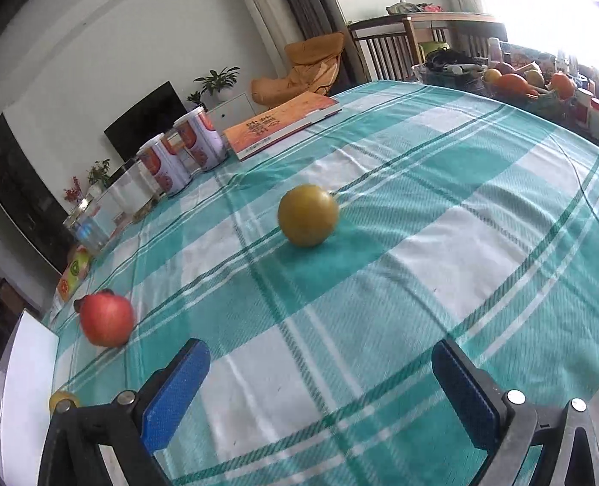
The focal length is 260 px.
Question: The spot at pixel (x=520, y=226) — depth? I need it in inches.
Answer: 5.8 inches.

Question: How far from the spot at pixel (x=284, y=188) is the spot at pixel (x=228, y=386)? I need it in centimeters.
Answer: 21.7 centimeters.

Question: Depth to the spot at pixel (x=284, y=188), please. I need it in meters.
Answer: 0.300 meters.

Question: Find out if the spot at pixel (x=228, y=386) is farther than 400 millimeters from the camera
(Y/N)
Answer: N.

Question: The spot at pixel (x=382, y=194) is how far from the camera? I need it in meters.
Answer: 0.231 meters.

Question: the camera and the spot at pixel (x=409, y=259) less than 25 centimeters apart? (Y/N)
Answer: Y.

